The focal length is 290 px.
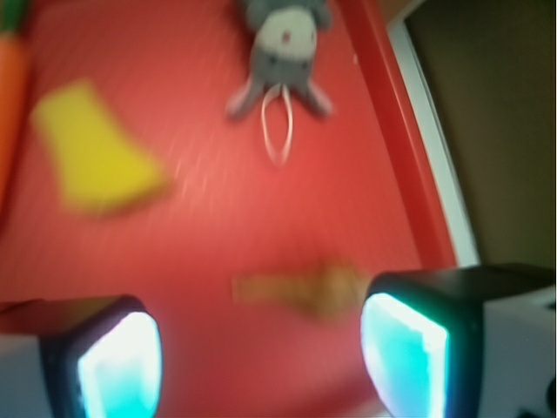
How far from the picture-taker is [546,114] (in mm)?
148

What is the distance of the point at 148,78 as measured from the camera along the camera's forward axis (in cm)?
15.4

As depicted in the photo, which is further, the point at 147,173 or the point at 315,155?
the point at 315,155

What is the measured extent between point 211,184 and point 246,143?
0.03 meters

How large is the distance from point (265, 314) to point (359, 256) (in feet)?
0.22

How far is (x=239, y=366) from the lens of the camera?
0.520ft

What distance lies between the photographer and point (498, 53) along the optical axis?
0.16 meters

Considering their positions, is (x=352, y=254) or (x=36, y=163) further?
(x=352, y=254)

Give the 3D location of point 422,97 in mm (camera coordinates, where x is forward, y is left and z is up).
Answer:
(207, -118, 86)

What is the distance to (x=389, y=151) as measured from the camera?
0.614 ft

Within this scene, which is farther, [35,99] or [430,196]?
[430,196]

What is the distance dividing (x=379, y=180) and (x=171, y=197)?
0.13m

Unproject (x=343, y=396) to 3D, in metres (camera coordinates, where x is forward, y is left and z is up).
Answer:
(0.172, -0.049, -0.114)

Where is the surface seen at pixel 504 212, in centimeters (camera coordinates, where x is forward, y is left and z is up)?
(19.3, -17.2, 0.1)

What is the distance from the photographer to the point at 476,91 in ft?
0.60

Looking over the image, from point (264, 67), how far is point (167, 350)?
0.520 ft

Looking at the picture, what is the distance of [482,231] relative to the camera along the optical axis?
0.697 feet

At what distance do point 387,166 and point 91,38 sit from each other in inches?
7.57

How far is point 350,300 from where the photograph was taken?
0.516 ft

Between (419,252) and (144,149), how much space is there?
7.21 inches

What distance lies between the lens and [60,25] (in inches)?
5.69
